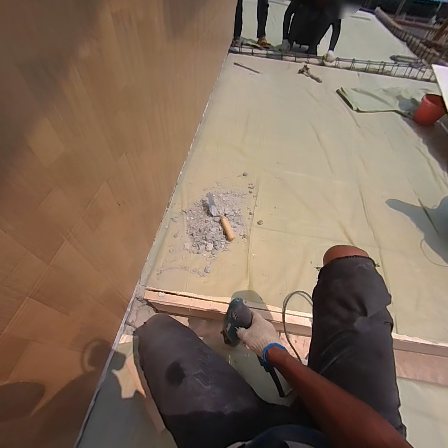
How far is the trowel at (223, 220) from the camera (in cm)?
108.6
